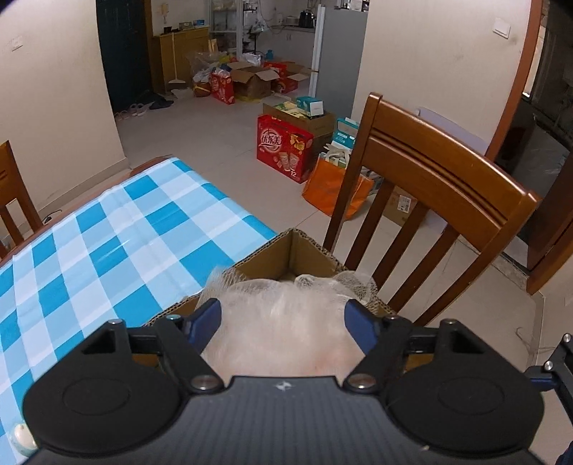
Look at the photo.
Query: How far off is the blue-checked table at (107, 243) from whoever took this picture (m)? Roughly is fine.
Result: 0.34 m
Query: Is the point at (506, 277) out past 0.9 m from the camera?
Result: yep
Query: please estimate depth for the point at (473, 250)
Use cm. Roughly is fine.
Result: 141 cm
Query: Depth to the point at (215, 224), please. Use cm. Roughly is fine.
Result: 38 cm
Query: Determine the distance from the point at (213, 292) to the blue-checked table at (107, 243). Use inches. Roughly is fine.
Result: 10 in
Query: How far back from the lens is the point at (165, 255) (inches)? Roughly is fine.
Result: 13 in
